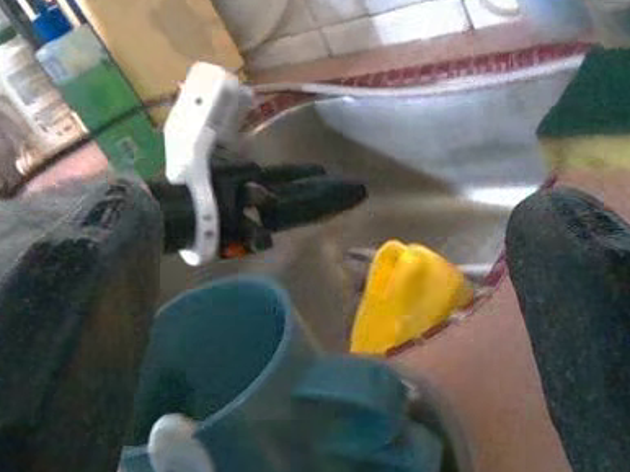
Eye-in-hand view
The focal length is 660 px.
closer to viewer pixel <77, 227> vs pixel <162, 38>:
pixel <77, 227>
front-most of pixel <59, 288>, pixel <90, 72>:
pixel <59, 288>
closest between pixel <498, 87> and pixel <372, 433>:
pixel <372, 433>
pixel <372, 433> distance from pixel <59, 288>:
153 mm
